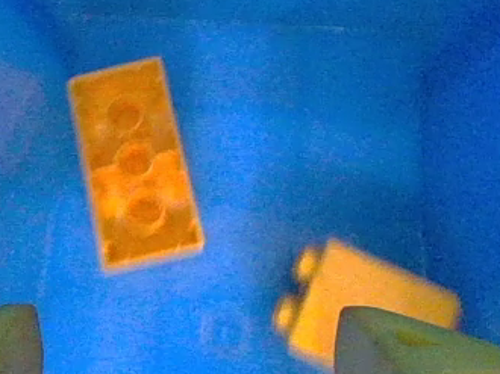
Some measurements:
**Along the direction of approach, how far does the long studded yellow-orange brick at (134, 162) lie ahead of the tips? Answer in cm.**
9.3 centimetres.

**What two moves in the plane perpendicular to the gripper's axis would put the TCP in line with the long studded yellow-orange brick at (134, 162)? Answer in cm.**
Left 1.7 centimetres / down 2.4 centimetres.

